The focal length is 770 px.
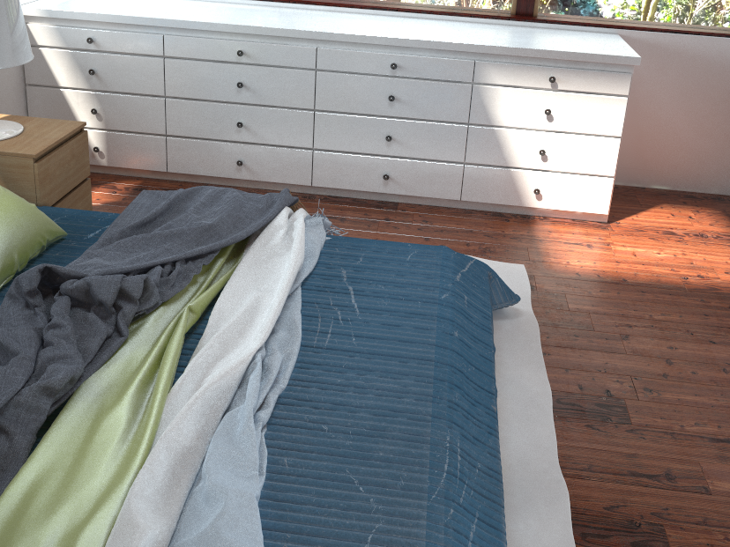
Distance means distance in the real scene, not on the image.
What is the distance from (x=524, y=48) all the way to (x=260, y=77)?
1310 millimetres

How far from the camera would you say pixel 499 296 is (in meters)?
3.03

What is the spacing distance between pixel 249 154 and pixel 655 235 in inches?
82.8

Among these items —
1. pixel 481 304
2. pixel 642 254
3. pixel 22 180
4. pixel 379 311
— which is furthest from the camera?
pixel 642 254

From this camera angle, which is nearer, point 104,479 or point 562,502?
point 104,479

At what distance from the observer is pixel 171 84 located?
3.83m

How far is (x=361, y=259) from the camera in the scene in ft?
9.27

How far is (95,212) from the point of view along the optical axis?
3054 millimetres

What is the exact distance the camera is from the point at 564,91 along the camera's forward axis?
3636 mm

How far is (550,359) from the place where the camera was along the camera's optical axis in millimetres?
2880

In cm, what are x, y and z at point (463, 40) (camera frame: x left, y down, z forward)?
(-48, -112, 360)

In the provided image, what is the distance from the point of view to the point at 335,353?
232 cm

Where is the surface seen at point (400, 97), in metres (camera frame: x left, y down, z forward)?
(-0.18, -0.87, 3.73)

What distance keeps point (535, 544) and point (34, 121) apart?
2587 millimetres

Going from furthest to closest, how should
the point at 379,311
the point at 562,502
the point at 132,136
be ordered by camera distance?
the point at 132,136
the point at 379,311
the point at 562,502

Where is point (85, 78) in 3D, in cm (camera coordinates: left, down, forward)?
(144, -99, 388)

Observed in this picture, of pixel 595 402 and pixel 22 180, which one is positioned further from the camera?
pixel 22 180

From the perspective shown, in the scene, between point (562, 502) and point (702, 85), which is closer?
point (562, 502)

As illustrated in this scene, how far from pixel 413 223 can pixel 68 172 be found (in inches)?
63.5

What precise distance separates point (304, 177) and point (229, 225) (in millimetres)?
1332

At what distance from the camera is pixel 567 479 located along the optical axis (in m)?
2.37

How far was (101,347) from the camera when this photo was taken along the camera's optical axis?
2.14 metres

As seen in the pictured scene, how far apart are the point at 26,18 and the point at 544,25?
273 centimetres
